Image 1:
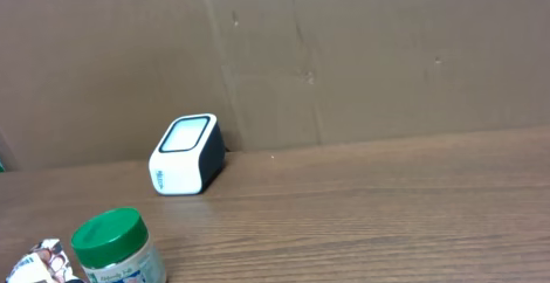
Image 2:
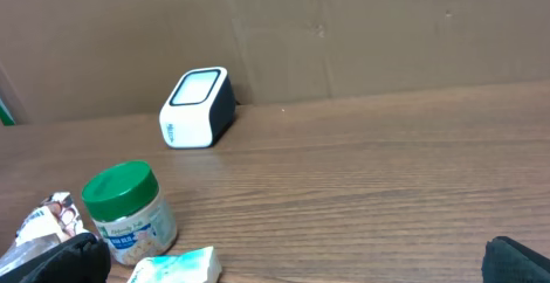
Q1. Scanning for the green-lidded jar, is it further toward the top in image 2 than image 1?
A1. Yes

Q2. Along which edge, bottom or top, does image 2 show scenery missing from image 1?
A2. Bottom

